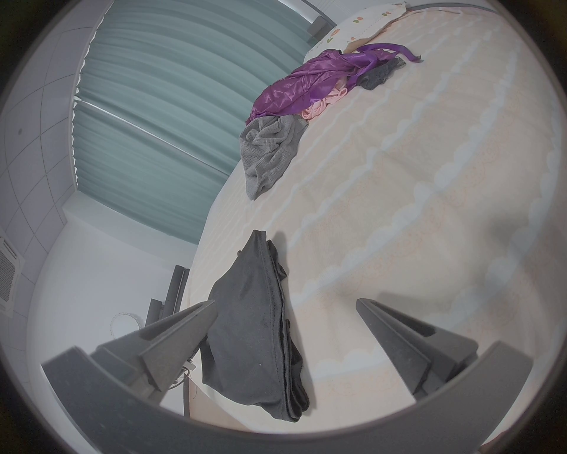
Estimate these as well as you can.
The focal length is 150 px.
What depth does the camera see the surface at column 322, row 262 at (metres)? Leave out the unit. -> 0.15
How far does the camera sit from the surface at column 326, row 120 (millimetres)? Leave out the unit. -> 270
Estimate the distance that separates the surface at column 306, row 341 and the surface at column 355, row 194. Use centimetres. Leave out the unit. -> 16
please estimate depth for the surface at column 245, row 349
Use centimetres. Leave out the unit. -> 16
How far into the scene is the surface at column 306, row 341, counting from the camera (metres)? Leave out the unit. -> 0.13
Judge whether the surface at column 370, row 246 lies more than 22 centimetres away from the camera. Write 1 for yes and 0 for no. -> 0
